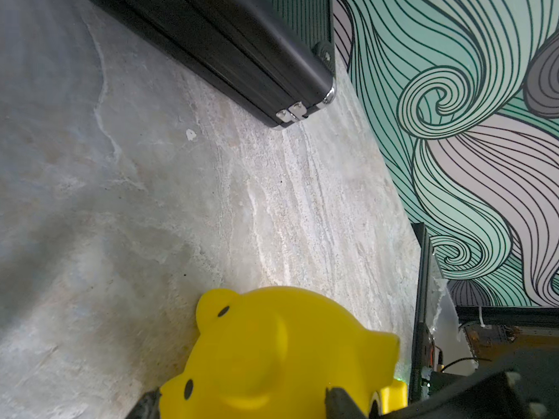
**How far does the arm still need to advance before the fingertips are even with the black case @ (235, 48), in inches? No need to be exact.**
The along-axis distance from the fingertips to the black case @ (235, 48) works out to 6 in.

